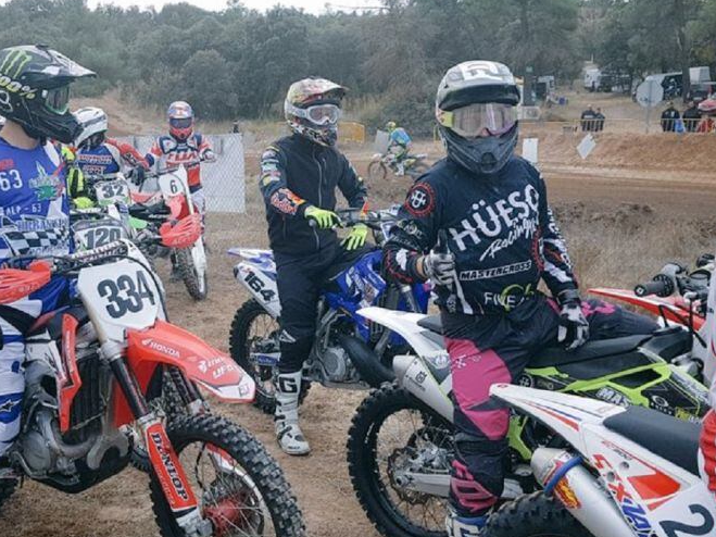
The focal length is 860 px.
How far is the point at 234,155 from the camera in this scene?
57.4ft

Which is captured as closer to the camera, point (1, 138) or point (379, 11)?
point (1, 138)

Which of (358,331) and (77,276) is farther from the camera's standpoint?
(358,331)

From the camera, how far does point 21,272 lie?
3.25 m

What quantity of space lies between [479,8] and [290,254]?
45187 mm

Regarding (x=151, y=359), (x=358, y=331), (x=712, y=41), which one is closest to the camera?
(x=151, y=359)

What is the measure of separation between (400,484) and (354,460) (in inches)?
10.0

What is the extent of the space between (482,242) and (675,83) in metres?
50.6

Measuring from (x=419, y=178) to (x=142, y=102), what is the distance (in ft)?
161

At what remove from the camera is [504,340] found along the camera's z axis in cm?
350

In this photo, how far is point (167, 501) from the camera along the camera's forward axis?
3.41 metres

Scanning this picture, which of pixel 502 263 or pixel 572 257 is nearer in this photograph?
pixel 502 263

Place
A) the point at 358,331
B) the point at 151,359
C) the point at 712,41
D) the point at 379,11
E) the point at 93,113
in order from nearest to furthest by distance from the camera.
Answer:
the point at 151,359 → the point at 358,331 → the point at 93,113 → the point at 712,41 → the point at 379,11

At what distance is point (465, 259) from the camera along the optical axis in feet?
11.6

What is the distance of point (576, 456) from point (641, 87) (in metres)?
21.0

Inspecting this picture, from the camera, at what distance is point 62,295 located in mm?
3701

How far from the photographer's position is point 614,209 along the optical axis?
1586cm

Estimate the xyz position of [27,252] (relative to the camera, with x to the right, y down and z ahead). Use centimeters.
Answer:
(-143, -7, 367)

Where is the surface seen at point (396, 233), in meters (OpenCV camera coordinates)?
(0.16, -0.15, 3.60)

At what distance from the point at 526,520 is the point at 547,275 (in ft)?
4.04

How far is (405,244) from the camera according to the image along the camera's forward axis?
3.58 meters

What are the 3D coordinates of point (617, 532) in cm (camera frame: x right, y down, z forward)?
(76, 77, 257)

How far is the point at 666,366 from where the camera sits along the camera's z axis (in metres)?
3.43
